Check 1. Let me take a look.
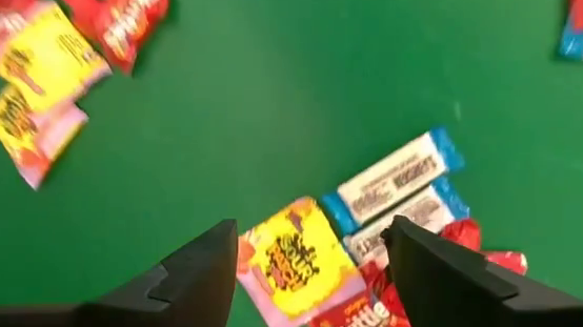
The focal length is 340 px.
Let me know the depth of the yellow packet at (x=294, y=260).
The yellow packet at (x=294, y=260) sits 24.5 centimeters from the camera.

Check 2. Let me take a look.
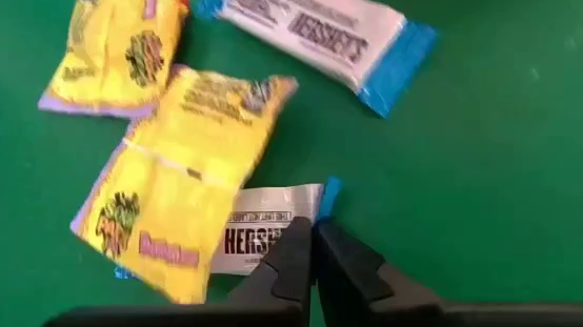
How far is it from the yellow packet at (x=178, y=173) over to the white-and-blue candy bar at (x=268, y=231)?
In the real scene, the yellow packet at (x=178, y=173) and the white-and-blue candy bar at (x=268, y=231) are separated by 3.6 centimeters, point to point.

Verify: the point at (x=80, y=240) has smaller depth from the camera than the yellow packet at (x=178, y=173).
no

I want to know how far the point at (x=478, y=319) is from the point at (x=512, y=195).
The real-world distance between the point at (x=478, y=319) and the point at (x=512, y=195) is approximately 8.1 centimeters.

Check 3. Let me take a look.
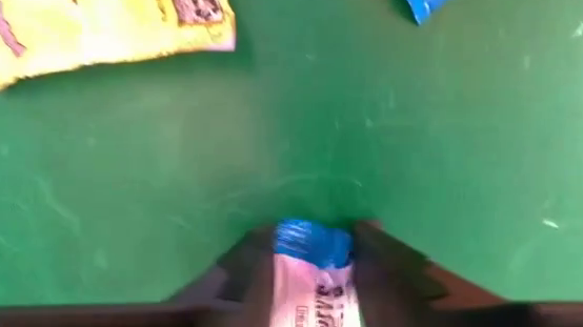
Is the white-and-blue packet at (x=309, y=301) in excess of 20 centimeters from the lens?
no

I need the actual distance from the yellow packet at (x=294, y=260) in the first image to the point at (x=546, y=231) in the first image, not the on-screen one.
The distance from the yellow packet at (x=294, y=260) in the first image to the point at (x=546, y=231) in the first image is 17.2 centimeters.

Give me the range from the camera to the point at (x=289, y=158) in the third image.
The camera's distance to the point at (x=289, y=158) in the third image comes out to 9.2 centimeters.

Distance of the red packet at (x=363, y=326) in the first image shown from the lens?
The picture puts the red packet at (x=363, y=326) in the first image shown at a depth of 23.5 centimeters.

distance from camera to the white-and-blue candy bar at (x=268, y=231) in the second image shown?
The camera is separated from the white-and-blue candy bar at (x=268, y=231) in the second image shown by 11.2 centimeters.

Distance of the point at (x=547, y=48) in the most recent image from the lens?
The distance between the lens and the point at (x=547, y=48) in the most recent image is 8.9 centimeters.

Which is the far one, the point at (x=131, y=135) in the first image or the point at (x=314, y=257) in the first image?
Out of the point at (x=131, y=135) in the first image and the point at (x=314, y=257) in the first image, the one further from the camera is the point at (x=131, y=135) in the first image.

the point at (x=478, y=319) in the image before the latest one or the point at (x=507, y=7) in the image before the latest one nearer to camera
Of the point at (x=478, y=319) in the image before the latest one and the point at (x=507, y=7) in the image before the latest one, the one in front from the camera's view is the point at (x=478, y=319) in the image before the latest one.

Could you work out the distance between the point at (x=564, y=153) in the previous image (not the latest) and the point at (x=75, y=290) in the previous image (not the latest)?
Measured point to point, the point at (x=564, y=153) in the previous image (not the latest) and the point at (x=75, y=290) in the previous image (not the latest) are 18.2 centimeters apart.

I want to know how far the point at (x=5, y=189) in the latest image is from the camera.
The estimated depth of the point at (x=5, y=189) in the latest image from the camera is 9.3 centimeters.

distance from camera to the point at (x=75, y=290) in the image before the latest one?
The point at (x=75, y=290) in the image before the latest one is at a depth of 13.7 centimeters.

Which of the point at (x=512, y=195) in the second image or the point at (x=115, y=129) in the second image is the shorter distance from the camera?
Comparing how far the point at (x=512, y=195) in the second image and the point at (x=115, y=129) in the second image are from the camera, the nearer is the point at (x=512, y=195) in the second image.

